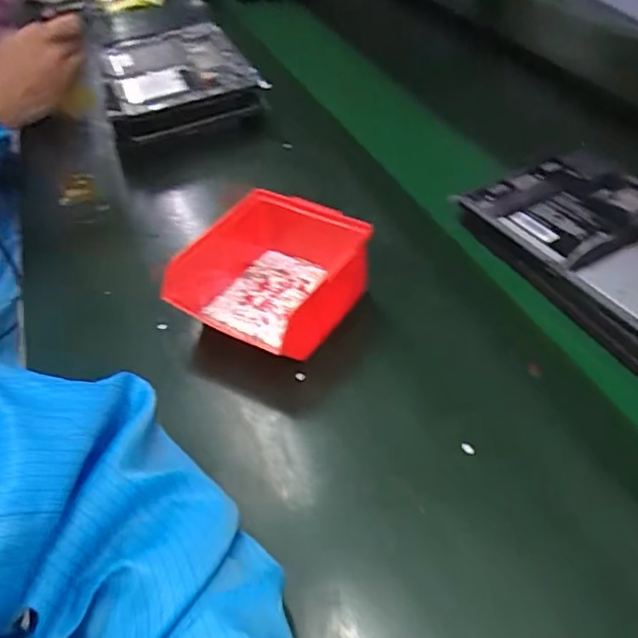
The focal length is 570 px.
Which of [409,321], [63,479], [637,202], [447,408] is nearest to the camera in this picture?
[63,479]

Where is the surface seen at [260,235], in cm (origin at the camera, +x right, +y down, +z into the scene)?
(-5.4, -7.8, 52.5)

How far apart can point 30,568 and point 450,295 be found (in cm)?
34.8

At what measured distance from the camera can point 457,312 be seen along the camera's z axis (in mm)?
458

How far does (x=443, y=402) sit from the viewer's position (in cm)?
41.0

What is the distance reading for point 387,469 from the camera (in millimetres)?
386

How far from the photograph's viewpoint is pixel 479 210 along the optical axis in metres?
0.54

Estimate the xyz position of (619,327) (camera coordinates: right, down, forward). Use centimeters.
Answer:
(22.9, 0.6, 43.1)

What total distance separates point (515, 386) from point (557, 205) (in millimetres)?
215

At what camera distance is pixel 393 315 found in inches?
18.23

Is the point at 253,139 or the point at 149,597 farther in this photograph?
the point at 253,139

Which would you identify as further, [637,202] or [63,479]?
[637,202]

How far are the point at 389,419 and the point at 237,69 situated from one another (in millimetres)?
545

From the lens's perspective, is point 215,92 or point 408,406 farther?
point 215,92

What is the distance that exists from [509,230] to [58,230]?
508mm

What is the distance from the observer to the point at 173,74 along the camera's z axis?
2.402ft

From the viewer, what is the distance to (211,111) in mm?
693

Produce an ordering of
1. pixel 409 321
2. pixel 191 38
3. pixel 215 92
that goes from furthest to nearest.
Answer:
pixel 191 38, pixel 215 92, pixel 409 321

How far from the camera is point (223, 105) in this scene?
27.30 inches

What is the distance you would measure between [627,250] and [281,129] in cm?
41.6

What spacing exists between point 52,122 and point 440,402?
619mm

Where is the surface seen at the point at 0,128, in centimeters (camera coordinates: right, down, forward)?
(-32.4, -19.4, 57.6)

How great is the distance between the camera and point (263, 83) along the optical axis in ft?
2.28
